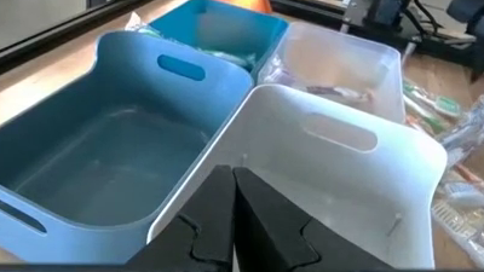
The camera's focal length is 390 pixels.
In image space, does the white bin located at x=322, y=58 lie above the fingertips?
yes

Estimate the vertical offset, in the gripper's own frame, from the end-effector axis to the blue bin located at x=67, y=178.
down 8.8 cm

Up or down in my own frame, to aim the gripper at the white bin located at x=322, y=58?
down

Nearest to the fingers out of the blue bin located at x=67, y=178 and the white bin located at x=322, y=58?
the blue bin

